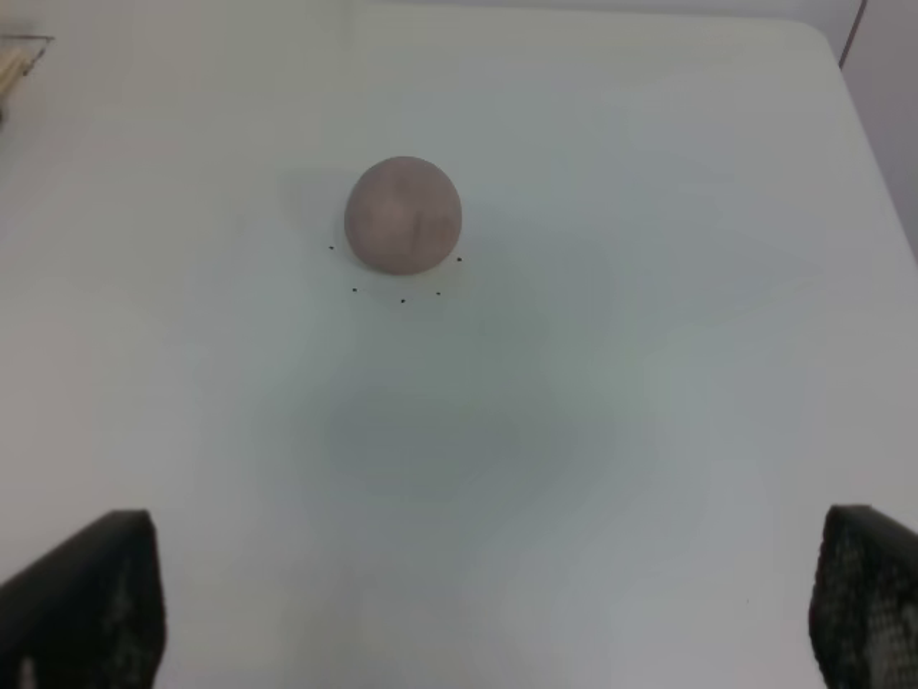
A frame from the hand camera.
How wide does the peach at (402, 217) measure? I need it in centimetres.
around 6.5 cm
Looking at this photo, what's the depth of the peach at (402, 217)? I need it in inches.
around 18.6 in
